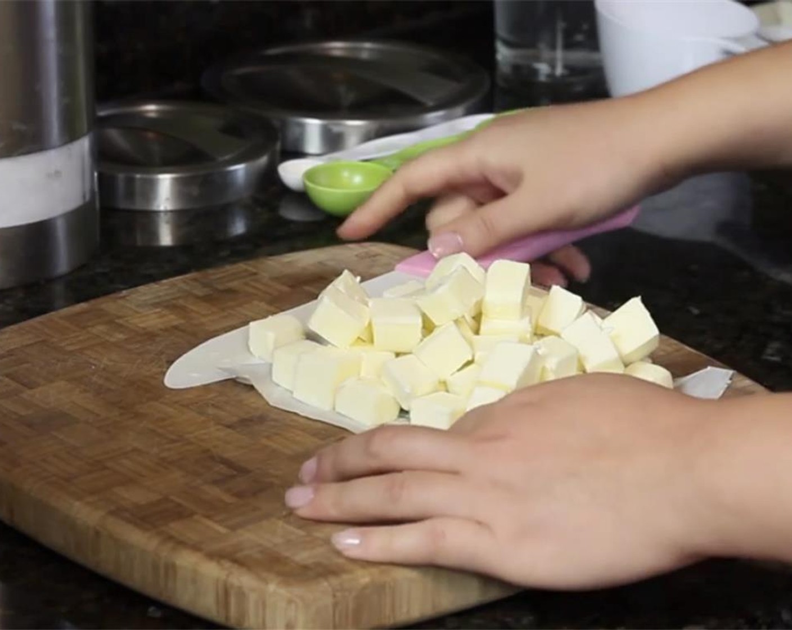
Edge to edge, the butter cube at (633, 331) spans 0.018 m.
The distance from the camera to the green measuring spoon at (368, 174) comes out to 1.156 m.
